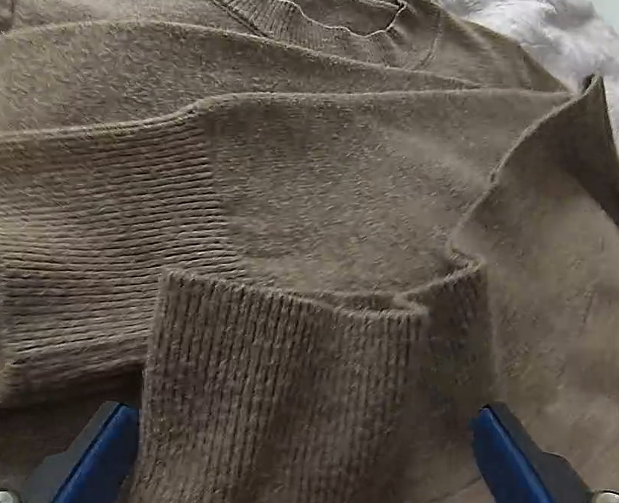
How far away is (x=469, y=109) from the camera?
0.25 metres

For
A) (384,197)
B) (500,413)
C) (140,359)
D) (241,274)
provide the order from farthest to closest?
(384,197)
(241,274)
(140,359)
(500,413)

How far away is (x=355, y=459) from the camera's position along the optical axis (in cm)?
11.8

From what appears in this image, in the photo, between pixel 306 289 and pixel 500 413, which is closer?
pixel 500 413

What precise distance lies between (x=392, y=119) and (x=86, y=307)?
0.528 ft

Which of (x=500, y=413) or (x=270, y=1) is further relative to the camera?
(x=270, y=1)

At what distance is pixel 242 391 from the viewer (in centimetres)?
11.0

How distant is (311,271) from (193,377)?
0.06 meters

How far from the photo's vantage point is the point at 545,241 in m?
0.21

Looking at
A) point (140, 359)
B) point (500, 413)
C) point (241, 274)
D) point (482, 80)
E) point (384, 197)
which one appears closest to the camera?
point (500, 413)

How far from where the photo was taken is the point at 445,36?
0.28 meters

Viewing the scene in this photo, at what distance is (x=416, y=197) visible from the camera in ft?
0.66

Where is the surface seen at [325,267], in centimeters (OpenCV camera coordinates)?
(0.6, 0.6, 16.3)

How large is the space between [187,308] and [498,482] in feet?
0.28

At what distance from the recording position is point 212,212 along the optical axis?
15.4cm

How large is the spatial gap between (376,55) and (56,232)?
0.20 meters

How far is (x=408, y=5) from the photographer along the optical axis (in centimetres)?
27.4

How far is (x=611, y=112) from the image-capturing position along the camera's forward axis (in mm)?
363

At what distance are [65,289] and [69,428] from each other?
0.128 ft

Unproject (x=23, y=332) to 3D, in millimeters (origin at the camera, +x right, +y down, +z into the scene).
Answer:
(-77, 21, 109)

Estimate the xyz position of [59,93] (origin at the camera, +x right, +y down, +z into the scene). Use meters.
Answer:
(-0.088, -0.057, 0.143)

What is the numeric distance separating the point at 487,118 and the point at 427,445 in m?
0.19
